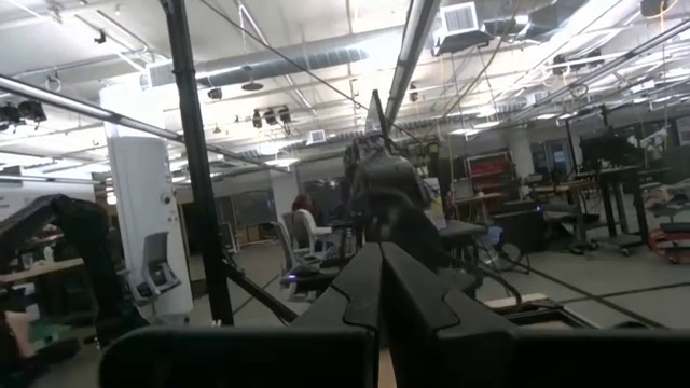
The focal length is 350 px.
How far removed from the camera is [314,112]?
15.793ft

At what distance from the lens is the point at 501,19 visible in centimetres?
319.2

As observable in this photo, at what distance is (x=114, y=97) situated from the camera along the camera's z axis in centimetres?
344.2

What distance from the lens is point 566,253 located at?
3.926 metres

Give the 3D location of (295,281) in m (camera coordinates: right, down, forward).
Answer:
(-0.181, 0.312, 1.272)

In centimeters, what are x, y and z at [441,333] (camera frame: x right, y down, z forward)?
(1.6, 2.3, 5.7)

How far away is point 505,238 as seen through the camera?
3818 mm

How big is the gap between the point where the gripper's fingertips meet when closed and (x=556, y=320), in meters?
0.791

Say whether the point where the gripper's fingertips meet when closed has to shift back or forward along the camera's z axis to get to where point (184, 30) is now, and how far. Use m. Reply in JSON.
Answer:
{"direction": "forward", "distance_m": 0.664}

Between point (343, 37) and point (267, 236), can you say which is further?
point (267, 236)

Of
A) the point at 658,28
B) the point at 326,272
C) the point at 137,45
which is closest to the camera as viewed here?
the point at 326,272

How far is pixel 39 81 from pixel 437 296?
14.882ft

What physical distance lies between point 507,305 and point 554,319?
100 mm

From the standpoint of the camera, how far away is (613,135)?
3689 millimetres

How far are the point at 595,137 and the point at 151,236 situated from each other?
4714 millimetres

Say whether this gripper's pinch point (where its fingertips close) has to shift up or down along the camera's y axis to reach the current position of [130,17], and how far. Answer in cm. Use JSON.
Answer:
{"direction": "up", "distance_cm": 147.3}

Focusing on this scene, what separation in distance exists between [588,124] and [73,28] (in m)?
5.767

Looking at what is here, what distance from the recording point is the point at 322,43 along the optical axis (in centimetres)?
320.4

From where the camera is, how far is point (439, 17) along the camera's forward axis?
10.425 ft

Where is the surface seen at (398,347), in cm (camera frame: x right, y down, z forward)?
(1.2, 3.6, 8.2)

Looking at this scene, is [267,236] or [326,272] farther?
[267,236]

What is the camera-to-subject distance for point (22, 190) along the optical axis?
4.404m

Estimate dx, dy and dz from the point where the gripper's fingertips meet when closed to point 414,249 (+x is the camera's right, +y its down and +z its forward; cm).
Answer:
(6.1, 3.7, 25.6)

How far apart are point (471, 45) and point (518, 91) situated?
171.8cm

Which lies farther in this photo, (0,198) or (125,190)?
(0,198)

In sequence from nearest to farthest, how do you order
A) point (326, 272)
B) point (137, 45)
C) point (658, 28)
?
point (326, 272), point (137, 45), point (658, 28)

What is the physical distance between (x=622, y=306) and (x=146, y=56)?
176.58 inches
